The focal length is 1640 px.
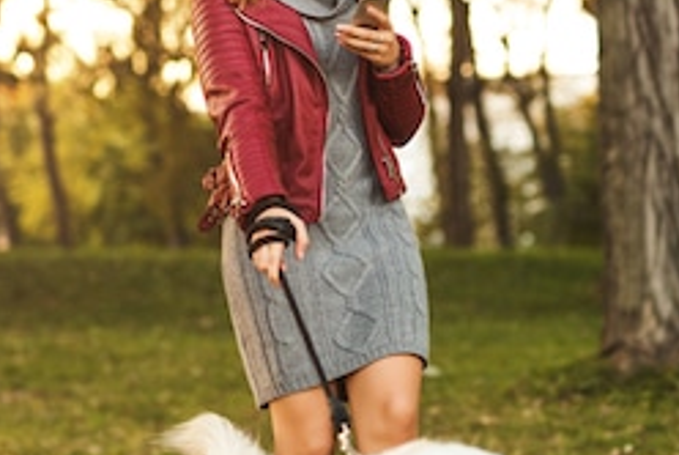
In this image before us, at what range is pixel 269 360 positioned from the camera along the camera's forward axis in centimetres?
495

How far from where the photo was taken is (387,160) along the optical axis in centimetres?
510

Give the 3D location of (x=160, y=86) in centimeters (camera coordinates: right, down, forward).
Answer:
(-456, -358, 4155)

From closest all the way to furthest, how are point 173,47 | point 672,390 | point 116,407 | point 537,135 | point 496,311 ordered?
point 672,390
point 116,407
point 496,311
point 173,47
point 537,135

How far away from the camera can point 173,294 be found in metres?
23.9

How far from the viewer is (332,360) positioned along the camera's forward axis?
493cm

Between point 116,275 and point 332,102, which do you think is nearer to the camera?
point 332,102

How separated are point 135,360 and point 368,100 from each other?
13545 millimetres

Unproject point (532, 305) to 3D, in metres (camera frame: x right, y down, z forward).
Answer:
(2.77, 1.12, 23.67)

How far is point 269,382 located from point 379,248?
527mm

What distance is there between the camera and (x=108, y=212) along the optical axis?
2351 inches

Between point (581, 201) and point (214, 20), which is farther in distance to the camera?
point (581, 201)

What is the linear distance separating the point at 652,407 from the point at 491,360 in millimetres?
5001

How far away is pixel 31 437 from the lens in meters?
13.6

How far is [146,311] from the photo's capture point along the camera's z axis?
2281cm

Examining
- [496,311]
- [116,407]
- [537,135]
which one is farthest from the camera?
[537,135]

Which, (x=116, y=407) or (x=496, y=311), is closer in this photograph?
(x=116, y=407)

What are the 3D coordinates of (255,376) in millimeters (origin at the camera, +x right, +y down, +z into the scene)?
(-256, 457, 5028)

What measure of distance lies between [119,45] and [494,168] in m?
10.1

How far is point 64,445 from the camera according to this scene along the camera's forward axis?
13.0 m

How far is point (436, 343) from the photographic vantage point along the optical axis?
764 inches

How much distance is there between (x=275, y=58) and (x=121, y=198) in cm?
5451

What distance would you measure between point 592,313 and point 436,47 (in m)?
21.0
